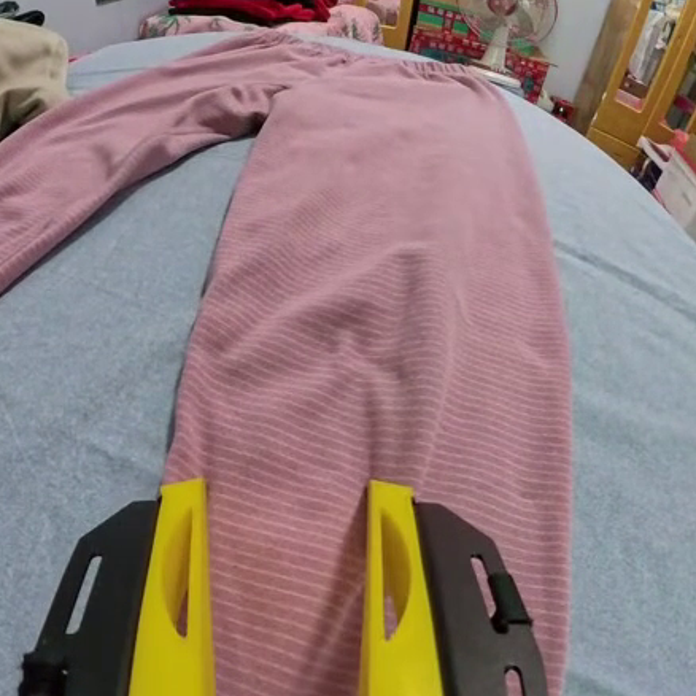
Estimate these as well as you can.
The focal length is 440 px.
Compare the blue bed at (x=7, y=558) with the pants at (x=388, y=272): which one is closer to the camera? The blue bed
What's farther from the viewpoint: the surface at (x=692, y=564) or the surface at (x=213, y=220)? The surface at (x=213, y=220)
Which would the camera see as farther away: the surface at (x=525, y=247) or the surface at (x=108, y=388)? The surface at (x=525, y=247)
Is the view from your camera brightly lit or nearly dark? Brightly lit
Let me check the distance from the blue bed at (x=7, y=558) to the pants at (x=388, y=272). About 25.2 cm
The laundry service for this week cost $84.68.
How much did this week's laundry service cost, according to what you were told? $84.68
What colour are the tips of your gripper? The gripper tips are yellow.
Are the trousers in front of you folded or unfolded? Unfolded
